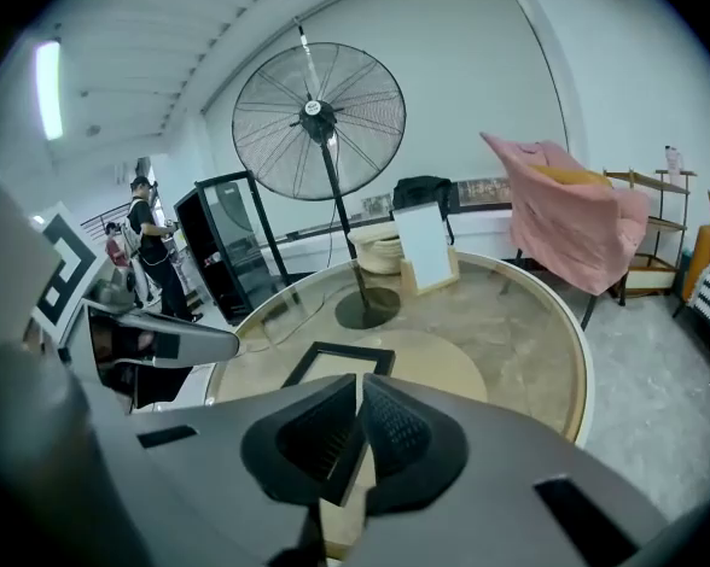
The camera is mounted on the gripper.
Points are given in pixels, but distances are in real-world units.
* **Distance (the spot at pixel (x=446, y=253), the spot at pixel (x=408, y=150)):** 49 inches
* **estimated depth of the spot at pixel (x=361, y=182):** 30 inches
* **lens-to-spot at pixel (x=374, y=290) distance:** 15 inches
